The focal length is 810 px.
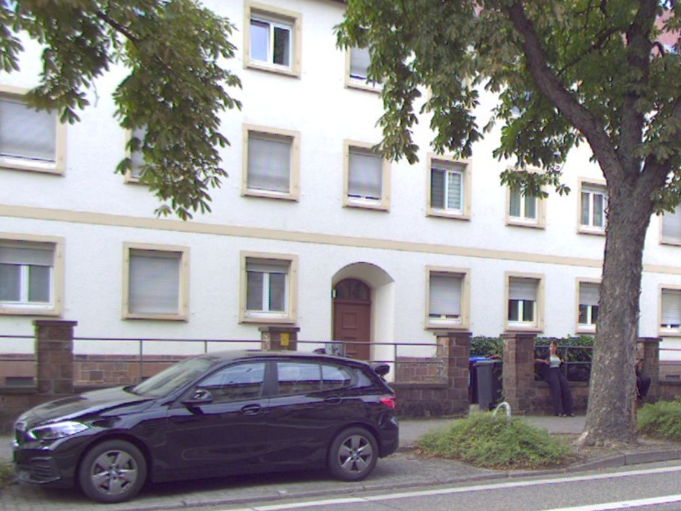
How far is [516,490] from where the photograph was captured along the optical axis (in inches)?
327

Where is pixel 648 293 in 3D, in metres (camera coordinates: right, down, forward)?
(10.28, 1.18, 26.01)

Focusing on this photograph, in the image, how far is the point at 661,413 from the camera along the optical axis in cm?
1245

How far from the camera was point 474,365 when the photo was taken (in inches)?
681

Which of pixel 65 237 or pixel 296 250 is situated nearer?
pixel 65 237

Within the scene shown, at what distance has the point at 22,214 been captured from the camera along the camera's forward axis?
1820 cm

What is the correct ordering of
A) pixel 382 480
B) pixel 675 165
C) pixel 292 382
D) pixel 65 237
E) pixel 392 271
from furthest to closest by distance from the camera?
pixel 392 271
pixel 65 237
pixel 675 165
pixel 292 382
pixel 382 480

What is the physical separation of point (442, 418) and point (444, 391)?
111cm

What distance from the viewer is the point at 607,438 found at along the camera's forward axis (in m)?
11.5

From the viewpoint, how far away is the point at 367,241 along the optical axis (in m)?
21.7

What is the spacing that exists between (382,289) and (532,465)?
39.8ft

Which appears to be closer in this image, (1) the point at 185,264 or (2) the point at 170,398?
(2) the point at 170,398

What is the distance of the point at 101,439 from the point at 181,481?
125 centimetres

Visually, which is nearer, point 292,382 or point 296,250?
point 292,382

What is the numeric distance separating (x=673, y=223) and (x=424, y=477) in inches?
822

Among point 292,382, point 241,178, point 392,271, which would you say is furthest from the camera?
point 392,271

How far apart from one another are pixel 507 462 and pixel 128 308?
11.4 m

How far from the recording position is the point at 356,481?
8.97m

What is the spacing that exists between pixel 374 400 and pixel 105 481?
3096 mm

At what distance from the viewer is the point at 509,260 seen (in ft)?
77.7

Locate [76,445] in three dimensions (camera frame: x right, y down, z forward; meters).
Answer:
(-2.60, 1.82, 8.15)

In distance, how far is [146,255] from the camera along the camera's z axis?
19370mm

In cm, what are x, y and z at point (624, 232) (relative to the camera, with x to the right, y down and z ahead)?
(435, -34, 1204)
